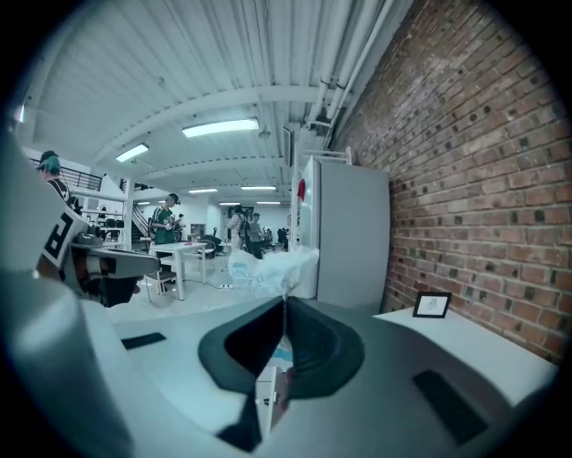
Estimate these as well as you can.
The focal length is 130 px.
The distance between the camera and pixel [164, 207] comes out to 193 cm.
The distance between the camera and pixel [345, 213] comes out to 74 cm.
The distance between the camera and pixel [216, 163] comes out to 314 cm.
The distance between the camera and pixel [250, 131] comes out to 218 cm.
